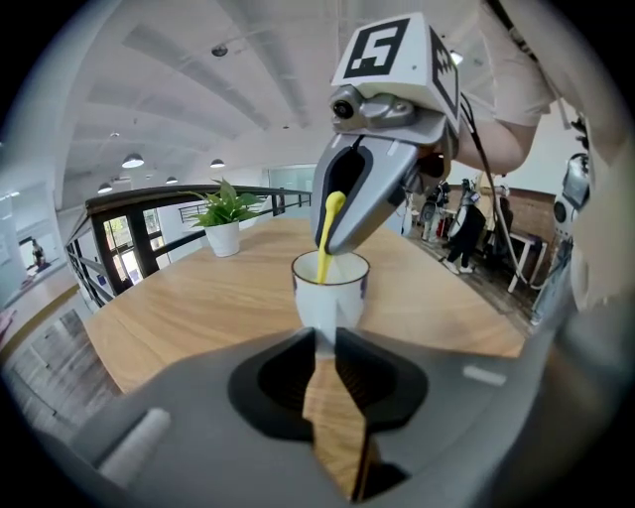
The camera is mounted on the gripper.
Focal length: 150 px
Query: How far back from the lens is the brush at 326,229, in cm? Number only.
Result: 12.6
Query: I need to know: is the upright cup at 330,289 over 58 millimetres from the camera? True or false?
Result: true
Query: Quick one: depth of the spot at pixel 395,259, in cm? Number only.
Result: 38.3
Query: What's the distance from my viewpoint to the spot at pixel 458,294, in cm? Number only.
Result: 22.2
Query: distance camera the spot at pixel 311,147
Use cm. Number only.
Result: 495.7
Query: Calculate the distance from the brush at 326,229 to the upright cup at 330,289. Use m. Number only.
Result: 0.050
